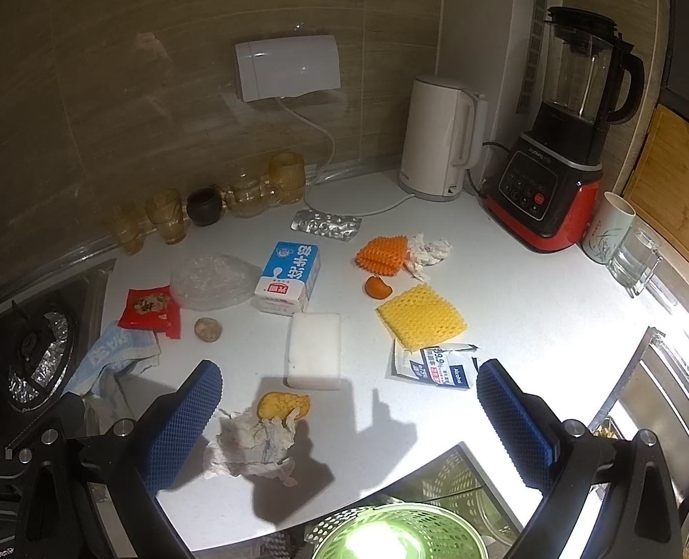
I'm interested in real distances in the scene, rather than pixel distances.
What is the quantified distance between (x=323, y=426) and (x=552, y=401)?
287 mm

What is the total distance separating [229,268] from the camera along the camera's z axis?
0.425 metres

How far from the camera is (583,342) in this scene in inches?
14.21

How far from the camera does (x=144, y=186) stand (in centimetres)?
48.8

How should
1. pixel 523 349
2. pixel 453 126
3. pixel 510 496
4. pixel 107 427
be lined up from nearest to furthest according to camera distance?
pixel 510 496 < pixel 107 427 < pixel 523 349 < pixel 453 126

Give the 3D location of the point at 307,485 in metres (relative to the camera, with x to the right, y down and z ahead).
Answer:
(-0.037, 0.205, 0.255)

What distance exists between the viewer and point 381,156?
70.4 cm

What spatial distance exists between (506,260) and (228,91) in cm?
58.4

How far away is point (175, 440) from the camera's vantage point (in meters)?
0.070

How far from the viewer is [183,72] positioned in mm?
386

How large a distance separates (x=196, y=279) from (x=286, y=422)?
244 millimetres

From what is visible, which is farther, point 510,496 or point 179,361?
point 179,361

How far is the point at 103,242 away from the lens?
0.503 m

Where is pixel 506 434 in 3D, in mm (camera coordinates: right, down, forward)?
(50, 49, 78)

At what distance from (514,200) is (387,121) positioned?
1.116 feet

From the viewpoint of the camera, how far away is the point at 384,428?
29.9 cm

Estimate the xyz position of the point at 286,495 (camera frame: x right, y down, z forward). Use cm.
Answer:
(-5.9, 21.5, 24.6)

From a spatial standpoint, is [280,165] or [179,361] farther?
[280,165]

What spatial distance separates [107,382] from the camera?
279mm

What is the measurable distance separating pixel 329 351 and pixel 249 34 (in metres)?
0.534

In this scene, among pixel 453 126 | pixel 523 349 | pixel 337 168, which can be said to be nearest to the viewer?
pixel 523 349

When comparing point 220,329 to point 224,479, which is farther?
point 220,329

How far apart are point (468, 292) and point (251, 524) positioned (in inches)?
16.40
